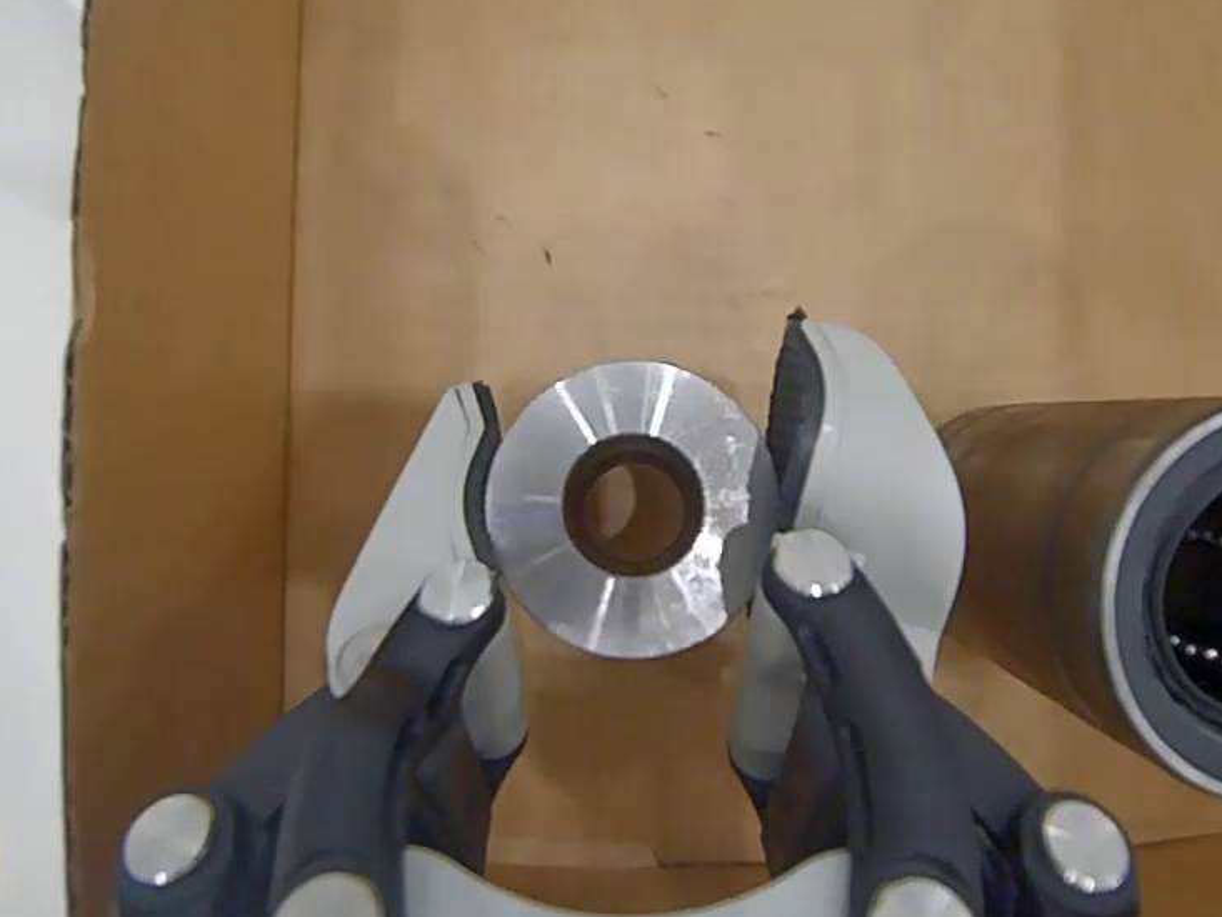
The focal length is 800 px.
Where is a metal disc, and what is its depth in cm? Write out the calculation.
Pixel: (649, 417)
Edges: (630, 362), (630, 657)
Size in pixels = 657 - 362 = 295 px
Real size ≈ 4.0 cm
Distance from the camera = focal length * real size / size in pixels = 800 * 4.0 / 295 = 10.8 cm
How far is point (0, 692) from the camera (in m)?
0.156
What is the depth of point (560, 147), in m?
0.162
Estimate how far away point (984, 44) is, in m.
0.168
